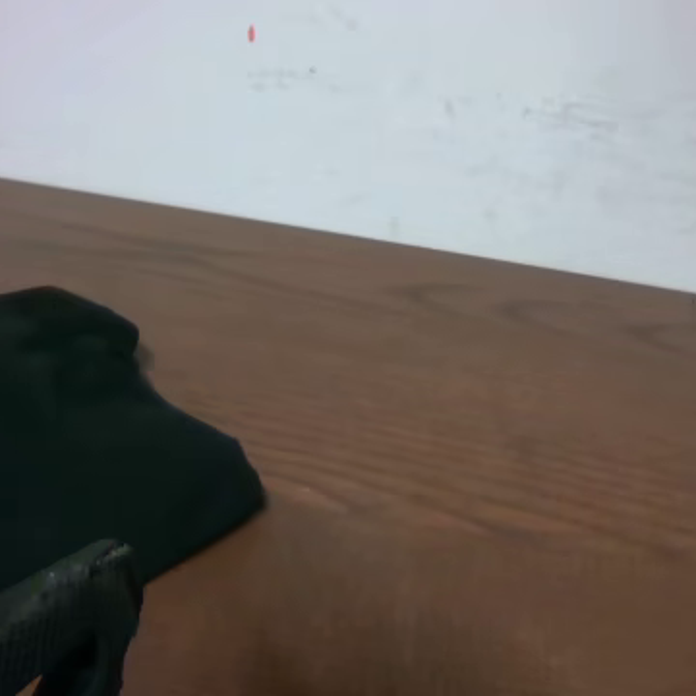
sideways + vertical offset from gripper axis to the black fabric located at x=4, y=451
Left 0.182 meters / down 0.081 meters.

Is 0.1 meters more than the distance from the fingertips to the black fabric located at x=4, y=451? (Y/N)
N.

